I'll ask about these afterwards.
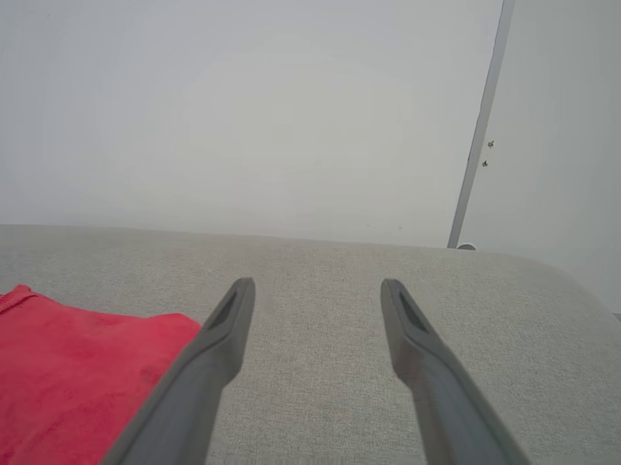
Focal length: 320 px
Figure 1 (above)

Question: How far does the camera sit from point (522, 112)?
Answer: That's 54.7 cm.

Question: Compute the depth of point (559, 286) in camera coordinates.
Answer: The camera is 38.8 cm from point (559, 286).

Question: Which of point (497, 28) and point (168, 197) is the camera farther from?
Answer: Point (168, 197), I'd say.

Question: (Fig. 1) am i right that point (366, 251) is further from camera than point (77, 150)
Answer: Nope.

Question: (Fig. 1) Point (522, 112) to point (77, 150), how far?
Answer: About 86.4 cm, straight-line.

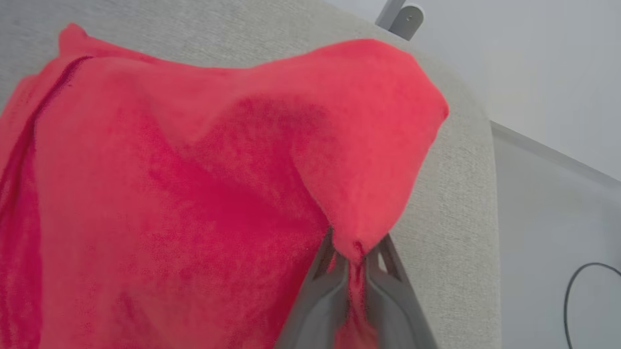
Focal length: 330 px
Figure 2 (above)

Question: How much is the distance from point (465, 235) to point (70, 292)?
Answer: roughly 27.3 cm

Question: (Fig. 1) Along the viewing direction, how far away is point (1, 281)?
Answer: I'd say 38.7 cm.

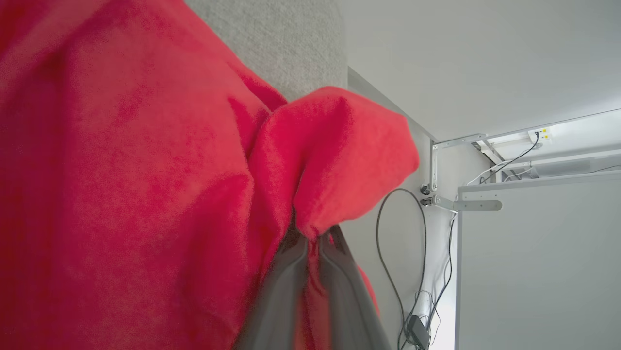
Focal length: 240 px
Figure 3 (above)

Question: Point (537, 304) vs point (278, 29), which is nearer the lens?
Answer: Point (278, 29) is closer to the camera.

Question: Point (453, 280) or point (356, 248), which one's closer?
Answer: Point (356, 248).

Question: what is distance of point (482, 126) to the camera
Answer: I'd say 78.0 cm.

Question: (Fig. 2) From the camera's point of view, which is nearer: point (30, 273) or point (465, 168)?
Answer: Point (30, 273) is in front.

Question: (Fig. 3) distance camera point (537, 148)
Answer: About 115.6 cm from the camera.

